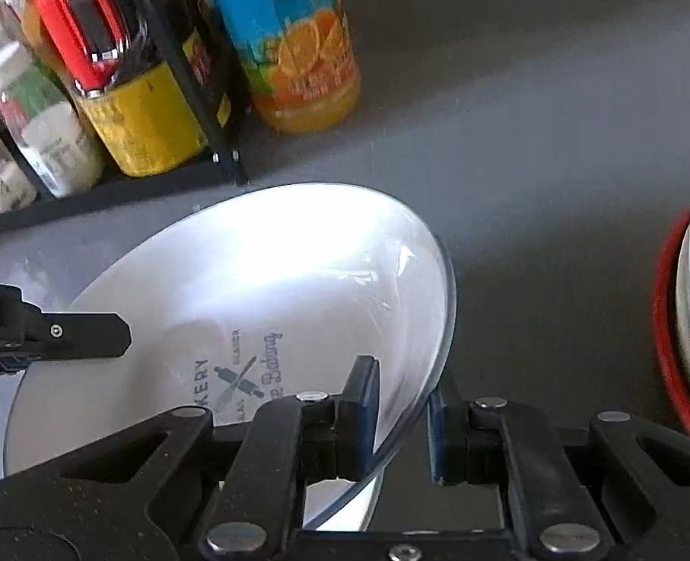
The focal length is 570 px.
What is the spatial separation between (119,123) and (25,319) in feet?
0.733

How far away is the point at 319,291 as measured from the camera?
0.645 feet

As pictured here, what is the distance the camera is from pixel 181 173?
0.393 m

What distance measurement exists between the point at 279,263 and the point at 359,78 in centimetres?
25.0

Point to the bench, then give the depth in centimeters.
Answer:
(580,100), 36.5 centimeters

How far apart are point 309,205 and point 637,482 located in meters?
0.156

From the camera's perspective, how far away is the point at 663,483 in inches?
2.42

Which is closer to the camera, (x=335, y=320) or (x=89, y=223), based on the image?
(x=335, y=320)

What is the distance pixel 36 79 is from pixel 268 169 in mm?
202

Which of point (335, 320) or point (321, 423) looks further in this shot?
point (335, 320)

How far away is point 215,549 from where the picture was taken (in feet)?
0.183

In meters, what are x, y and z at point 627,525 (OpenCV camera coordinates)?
(0.037, 0.034, 0.065)

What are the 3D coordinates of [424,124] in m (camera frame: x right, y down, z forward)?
(0.056, -0.111, 0.390)

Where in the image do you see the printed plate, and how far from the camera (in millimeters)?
(268, 313), 203 millimeters

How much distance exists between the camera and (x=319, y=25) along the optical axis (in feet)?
1.134

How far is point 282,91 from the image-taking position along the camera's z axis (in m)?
0.376

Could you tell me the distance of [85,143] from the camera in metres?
0.420

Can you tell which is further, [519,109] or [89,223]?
[89,223]

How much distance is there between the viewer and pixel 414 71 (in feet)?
1.405
